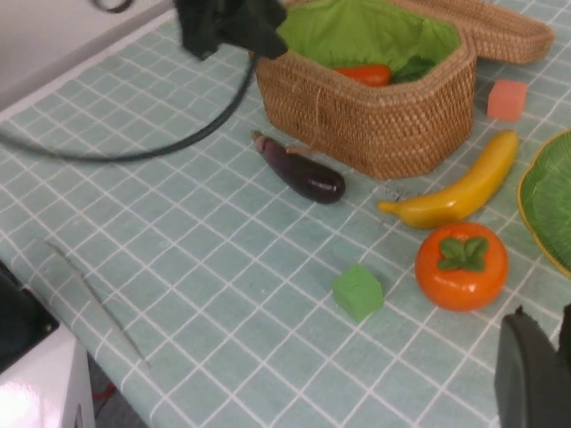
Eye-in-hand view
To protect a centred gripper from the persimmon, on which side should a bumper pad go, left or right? right
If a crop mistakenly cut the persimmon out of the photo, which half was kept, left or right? left
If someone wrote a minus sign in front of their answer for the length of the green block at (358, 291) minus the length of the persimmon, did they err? no
